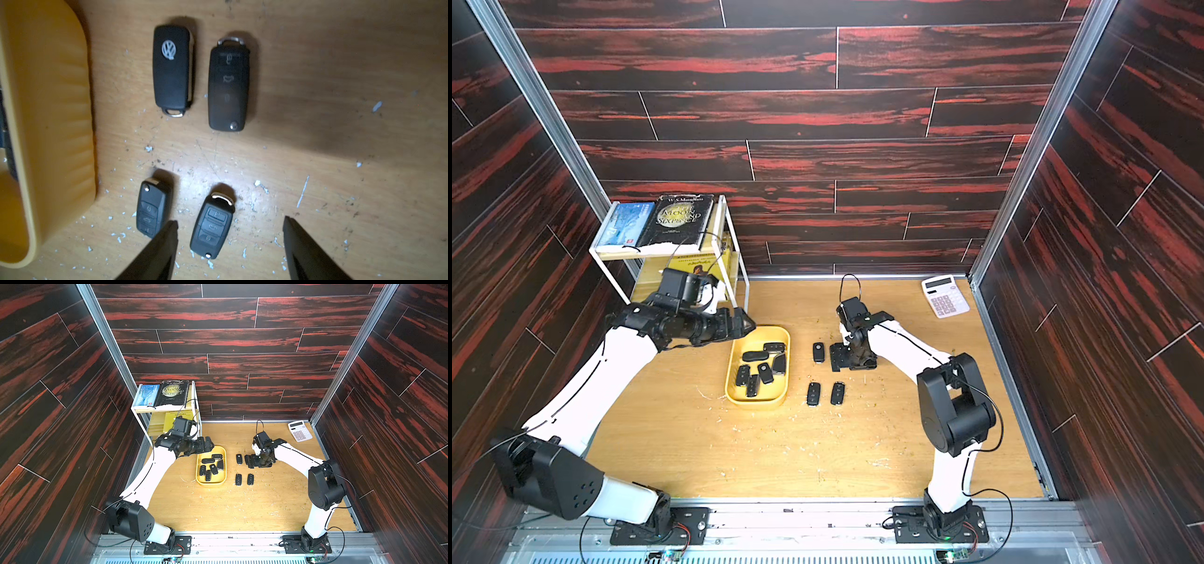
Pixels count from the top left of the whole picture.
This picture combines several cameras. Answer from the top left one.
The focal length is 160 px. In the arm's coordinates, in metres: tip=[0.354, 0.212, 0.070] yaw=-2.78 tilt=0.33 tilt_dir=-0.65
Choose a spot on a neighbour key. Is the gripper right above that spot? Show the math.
Neighbour key: at (151, 210)
Where the gripper would land: (238, 182)
Gap right in the image: about -0.087 m
Gap up in the image: about -0.030 m
Image right, in the arm's axes = (cos(yaw), sin(yaw)) = (cos(-2.78), sin(-2.78)) = (-0.935, -0.354)
Image up, in the arm's axes = (-sin(yaw), cos(yaw)) = (0.354, -0.935)
Move = gap right * image right + gap up * image up = -0.087 * (-0.935, -0.354) + (-0.030) * (0.354, -0.935) = (0.071, 0.059) m
New position = tip + move = (0.354, 0.212) + (0.071, 0.059) = (0.425, 0.271) m
Distance to move = sqrt(0.071^2 + 0.059^2) = 0.092 m
Lined up (within 0.02 m)? 0.092 >= 0.02, so no
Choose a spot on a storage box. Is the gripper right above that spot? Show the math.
Storage box: at (48, 122)
Where the gripper would land: (238, 182)
Gap right in the image: about -0.152 m
Gap up in the image: about 0.056 m
Image right, in the arm's axes = (cos(yaw), sin(yaw)) = (cos(-2.78), sin(-2.78)) = (-0.935, -0.354)
Image up, in the arm's axes = (-sin(yaw), cos(yaw)) = (0.354, -0.935)
Move = gap right * image right + gap up * image up = -0.152 * (-0.935, -0.354) + 0.056 * (0.354, -0.935) = (0.162, 0.001) m
New position = tip + move = (0.354, 0.212) + (0.162, 0.001) = (0.516, 0.213) m
Distance to move = sqrt(0.162^2 + 0.001^2) = 0.162 m
Lined up (within 0.02 m)? 0.162 >= 0.02, so no
